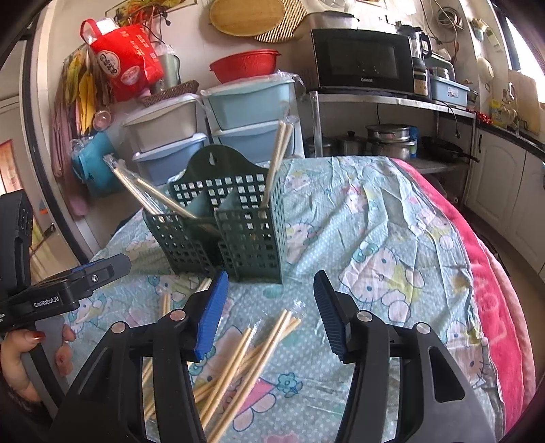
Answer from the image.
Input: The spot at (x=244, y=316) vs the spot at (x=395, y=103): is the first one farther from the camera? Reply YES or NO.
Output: NO
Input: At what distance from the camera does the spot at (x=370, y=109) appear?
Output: about 100.3 centimeters
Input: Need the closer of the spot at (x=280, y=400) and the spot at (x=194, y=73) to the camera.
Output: the spot at (x=280, y=400)
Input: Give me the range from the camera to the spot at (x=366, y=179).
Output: about 45.3 centimeters
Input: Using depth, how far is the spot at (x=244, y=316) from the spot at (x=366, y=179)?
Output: about 40.6 centimeters
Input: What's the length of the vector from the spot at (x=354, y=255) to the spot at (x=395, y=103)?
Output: about 78.3 centimeters
